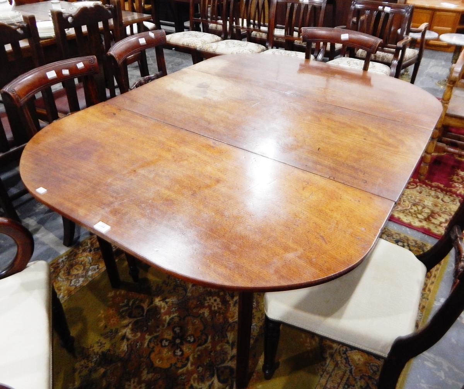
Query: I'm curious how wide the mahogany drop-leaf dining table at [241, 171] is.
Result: Side to side, the width of the mahogany drop-leaf dining table at [241, 171] is about 119 cm.
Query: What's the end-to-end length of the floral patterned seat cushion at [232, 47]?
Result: The estimate for the length of the floral patterned seat cushion at [232, 47] is 45 cm.
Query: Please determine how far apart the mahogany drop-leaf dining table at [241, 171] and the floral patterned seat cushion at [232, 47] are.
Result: The estimated distance from the floral patterned seat cushion at [232, 47] to the mahogany drop-leaf dining table at [241, 171] is 207 cm.
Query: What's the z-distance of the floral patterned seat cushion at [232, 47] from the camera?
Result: The camera sees the floral patterned seat cushion at [232, 47] at a depth of 333 cm.
